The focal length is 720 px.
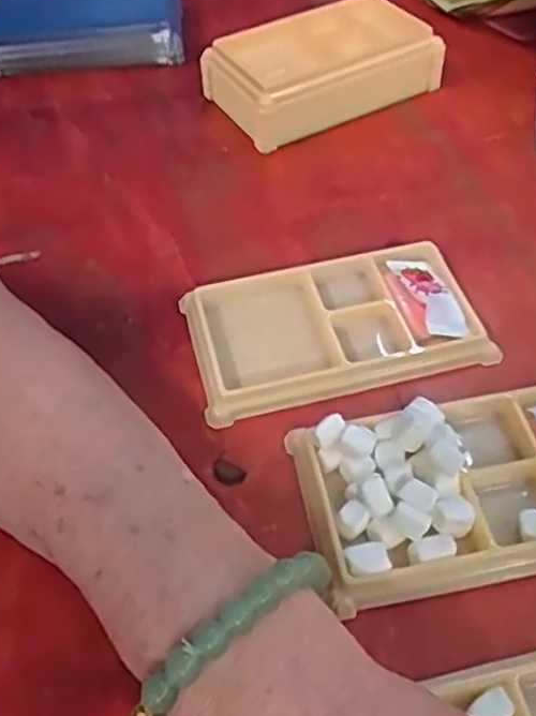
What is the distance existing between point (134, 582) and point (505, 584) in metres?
0.142

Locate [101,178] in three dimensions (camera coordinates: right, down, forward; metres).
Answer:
(-0.101, -0.109, 0.435)

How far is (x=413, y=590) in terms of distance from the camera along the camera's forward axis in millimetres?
269

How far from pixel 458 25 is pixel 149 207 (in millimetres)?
285

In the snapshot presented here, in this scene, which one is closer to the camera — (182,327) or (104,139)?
(182,327)

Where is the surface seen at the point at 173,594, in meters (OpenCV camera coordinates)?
(-0.027, 0.067, 0.211)

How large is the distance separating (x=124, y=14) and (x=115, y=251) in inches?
8.83

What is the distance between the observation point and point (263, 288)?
36.6 centimetres

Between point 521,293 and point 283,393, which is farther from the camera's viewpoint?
point 521,293

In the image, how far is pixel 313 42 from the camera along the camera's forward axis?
469mm

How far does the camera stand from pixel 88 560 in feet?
0.741

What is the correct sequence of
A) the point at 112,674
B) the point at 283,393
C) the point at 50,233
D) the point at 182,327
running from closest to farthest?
the point at 112,674 < the point at 283,393 < the point at 182,327 < the point at 50,233

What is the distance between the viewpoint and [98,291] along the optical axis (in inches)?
14.91

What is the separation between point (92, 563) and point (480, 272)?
24.4 cm

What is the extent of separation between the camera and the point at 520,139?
17.51 inches

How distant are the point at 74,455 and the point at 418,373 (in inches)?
6.39

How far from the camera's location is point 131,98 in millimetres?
482

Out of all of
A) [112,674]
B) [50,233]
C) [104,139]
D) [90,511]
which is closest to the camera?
[90,511]

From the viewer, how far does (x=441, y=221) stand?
40.3 cm

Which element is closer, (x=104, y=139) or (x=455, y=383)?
(x=455, y=383)

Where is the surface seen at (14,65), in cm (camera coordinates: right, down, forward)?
(-17.8, -20.5, 50.3)

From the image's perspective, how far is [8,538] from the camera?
11.25 inches

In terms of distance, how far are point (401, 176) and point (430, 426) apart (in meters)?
0.190
